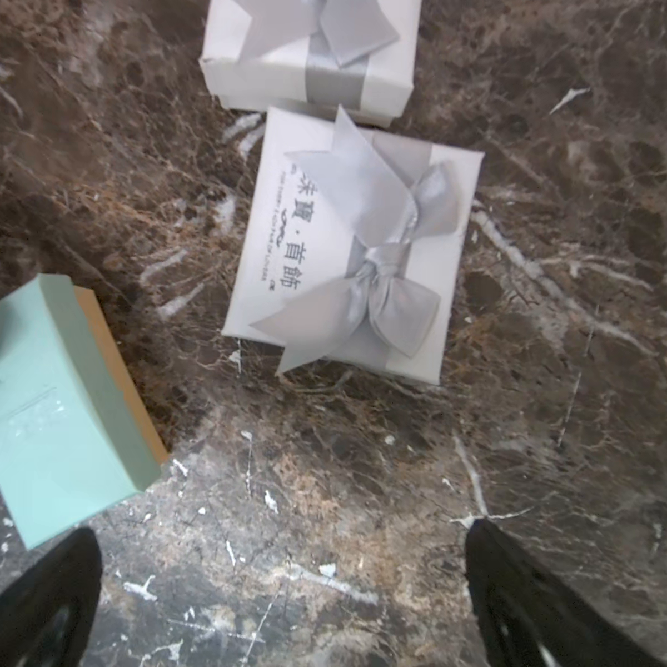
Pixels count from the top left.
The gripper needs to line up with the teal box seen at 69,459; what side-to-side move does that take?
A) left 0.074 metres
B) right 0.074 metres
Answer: A
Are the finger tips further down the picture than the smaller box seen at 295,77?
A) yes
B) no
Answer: A
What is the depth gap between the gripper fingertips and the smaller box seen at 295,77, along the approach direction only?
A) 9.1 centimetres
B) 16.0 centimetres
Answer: A
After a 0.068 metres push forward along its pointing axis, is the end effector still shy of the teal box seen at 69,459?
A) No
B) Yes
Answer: A
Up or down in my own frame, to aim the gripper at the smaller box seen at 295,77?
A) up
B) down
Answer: A
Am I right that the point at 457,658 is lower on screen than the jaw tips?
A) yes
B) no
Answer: A
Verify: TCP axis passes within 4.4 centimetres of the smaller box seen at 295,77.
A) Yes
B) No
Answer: B
